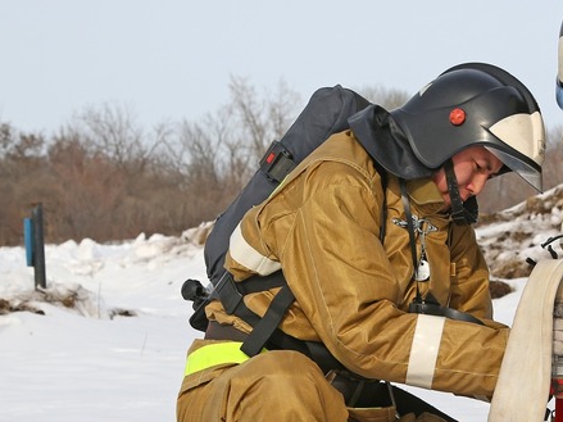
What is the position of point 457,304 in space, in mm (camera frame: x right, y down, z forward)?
(672, 357, 4198)

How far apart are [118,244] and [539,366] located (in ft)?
97.7

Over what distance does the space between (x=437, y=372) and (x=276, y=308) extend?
2.17 ft

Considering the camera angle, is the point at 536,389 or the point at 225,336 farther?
the point at 225,336

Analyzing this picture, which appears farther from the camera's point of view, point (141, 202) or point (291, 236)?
point (141, 202)

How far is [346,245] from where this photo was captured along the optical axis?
11.5 feet

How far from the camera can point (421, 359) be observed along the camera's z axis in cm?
338

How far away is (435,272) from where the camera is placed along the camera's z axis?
392 centimetres

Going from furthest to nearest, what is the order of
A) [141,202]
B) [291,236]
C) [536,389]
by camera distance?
[141,202]
[291,236]
[536,389]

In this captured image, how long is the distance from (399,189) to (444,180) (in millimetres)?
159

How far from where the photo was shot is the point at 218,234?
447 centimetres

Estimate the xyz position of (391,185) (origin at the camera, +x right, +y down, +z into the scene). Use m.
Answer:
(0.38, -0.09, 3.81)

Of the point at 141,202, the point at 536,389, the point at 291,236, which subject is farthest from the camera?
the point at 141,202

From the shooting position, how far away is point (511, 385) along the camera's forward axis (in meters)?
3.08

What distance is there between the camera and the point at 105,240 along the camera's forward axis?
119 feet

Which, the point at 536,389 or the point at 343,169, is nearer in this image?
the point at 536,389

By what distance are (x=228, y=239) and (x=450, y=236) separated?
0.88 metres

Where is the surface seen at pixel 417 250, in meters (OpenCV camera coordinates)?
(0.47, 0.13, 3.79)

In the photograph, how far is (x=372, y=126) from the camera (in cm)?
376

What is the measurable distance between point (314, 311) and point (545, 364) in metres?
0.79

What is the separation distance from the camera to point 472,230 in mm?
4214

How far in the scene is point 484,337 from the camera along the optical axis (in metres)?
3.35

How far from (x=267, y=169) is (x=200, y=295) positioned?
0.57m
